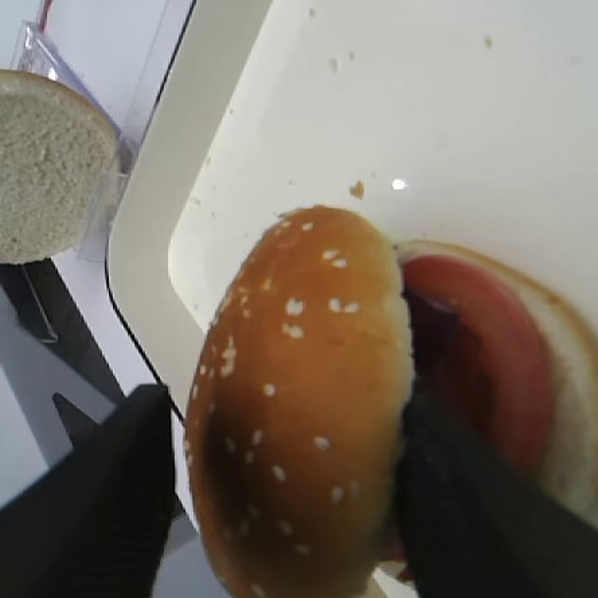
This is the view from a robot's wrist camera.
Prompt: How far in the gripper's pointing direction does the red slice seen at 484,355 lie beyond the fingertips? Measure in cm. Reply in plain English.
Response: For the fingertips to be even with the red slice seen at 484,355, the arm must advance 2.7cm.

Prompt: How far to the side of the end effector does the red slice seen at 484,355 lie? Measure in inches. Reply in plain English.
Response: The left-right offset of the red slice seen at 484,355 with respect to the end effector is 1.7in right.

